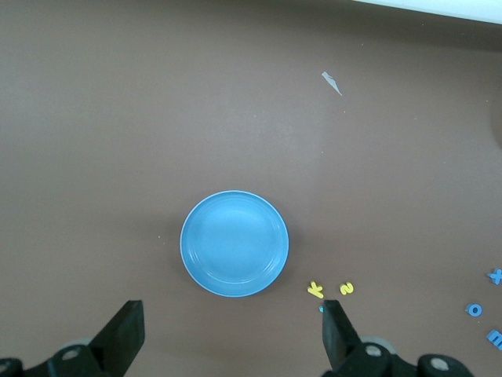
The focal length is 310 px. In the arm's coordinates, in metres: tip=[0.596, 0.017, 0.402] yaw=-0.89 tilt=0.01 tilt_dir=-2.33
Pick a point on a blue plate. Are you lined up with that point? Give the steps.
Blue plate: pixel (235, 243)
Spot straight below the gripper: (247, 203)
Offset right in the image ≈ -0.026 m
Offset up in the image ≈ -0.074 m
Image right, in the arm's axes = (cos(yaw), sin(yaw)) = (cos(-0.89), sin(-0.89)) = (0.629, -0.777)
Image up, in the arm's axes = (-sin(yaw), cos(yaw)) = (0.777, 0.629)
Move = offset right · image right + offset up · image up = -0.026 · (0.629, -0.777) + (-0.074) · (0.777, 0.629) = (-0.074, -0.026) m
New position = tip + move = (0.596, 0.017) + (-0.074, -0.026) = (0.522, -0.009) m
Length of the move = √((-0.074)² + (-0.026)²) = 0.078 m
Lined up (within 0.02 m)? 0.078 ≥ 0.02, so no
